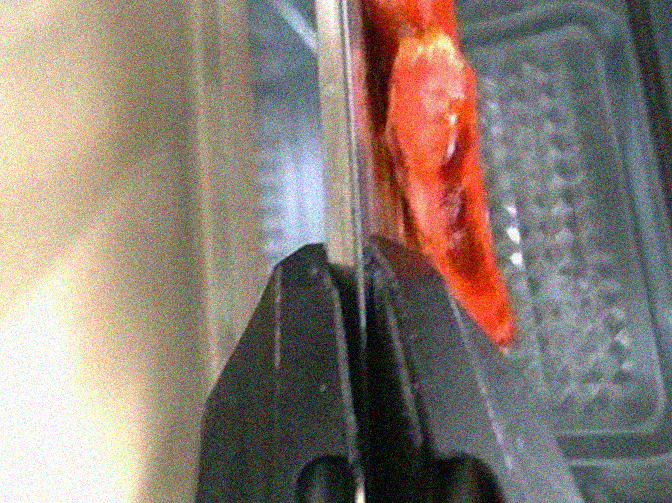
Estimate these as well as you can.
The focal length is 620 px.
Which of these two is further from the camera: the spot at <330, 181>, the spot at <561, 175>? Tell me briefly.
The more distant is the spot at <561, 175>.
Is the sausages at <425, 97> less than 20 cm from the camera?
Yes.
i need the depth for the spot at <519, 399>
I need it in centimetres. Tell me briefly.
Around 6.5 cm.
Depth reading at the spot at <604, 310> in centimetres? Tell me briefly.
It's 23.2 cm away.
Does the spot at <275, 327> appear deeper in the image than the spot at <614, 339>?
No.
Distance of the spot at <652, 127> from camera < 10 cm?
No.
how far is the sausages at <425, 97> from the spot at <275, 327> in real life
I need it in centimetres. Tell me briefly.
About 5.5 cm, straight-line.
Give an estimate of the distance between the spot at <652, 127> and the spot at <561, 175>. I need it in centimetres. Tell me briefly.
About 3.4 cm apart.
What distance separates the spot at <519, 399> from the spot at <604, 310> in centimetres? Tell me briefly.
About 18.4 cm apart.
